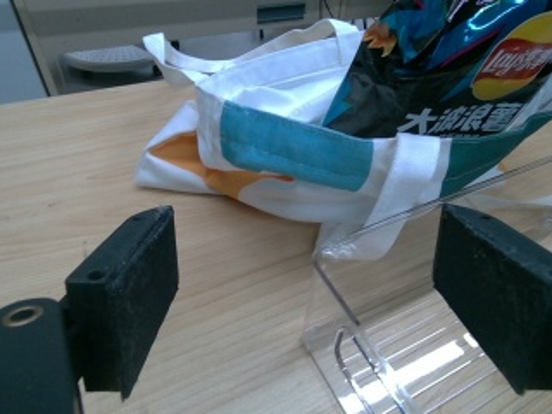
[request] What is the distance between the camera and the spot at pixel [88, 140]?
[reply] Around 15.0in.
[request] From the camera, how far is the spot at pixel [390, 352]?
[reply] Around 9.2in.
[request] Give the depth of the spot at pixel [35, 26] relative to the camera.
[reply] Around 46.4in.
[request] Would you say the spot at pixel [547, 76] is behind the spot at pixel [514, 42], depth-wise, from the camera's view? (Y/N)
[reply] Y.
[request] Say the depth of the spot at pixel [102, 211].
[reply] Around 12.1in.
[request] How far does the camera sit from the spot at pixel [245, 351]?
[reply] Around 8.9in.
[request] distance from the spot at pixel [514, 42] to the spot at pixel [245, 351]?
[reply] Around 9.1in.
